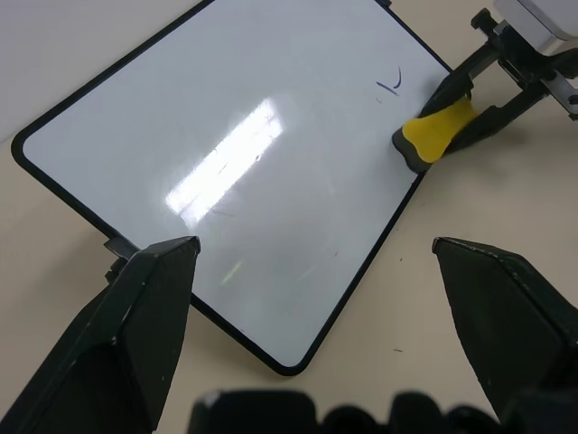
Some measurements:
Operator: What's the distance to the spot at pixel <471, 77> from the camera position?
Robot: 24.5 centimeters
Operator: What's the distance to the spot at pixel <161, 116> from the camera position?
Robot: 20.3 centimeters
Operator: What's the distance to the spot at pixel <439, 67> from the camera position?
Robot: 29.7 centimeters
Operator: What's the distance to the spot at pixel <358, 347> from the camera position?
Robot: 20.5 centimeters
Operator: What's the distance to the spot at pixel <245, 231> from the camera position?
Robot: 20.4 centimeters
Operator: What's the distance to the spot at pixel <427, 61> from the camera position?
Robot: 29.4 centimeters
